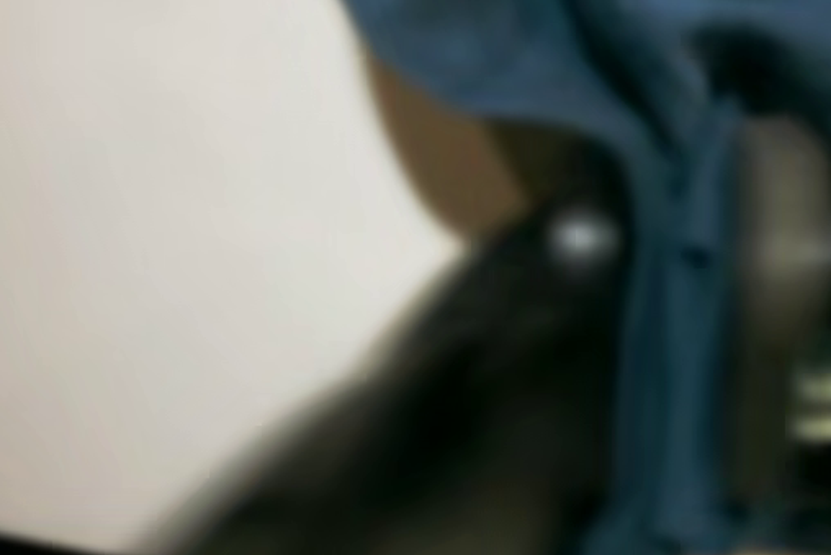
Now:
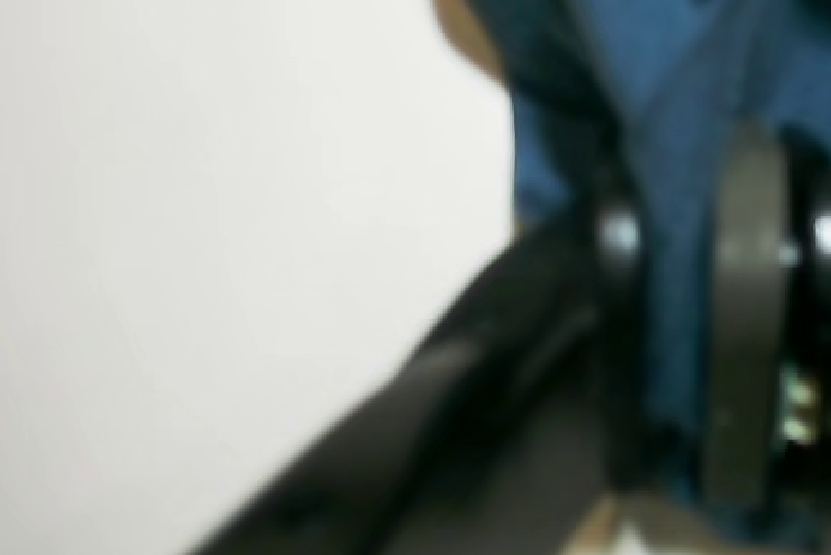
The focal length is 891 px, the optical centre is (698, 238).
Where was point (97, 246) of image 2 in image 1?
out of view
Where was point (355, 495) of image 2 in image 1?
on the gripper
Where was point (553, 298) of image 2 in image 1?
on the gripper
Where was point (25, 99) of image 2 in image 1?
out of view
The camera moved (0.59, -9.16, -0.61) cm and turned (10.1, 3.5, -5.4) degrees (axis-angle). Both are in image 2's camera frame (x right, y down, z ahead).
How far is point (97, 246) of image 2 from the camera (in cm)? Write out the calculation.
Same point in image 1: out of view, so can't triangulate
Depth by eye: about 11.4 cm
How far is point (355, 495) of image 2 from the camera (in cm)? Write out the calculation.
Same point in image 1: it moves with the camera, so can't triangulate
Depth by eye: about 6.4 cm
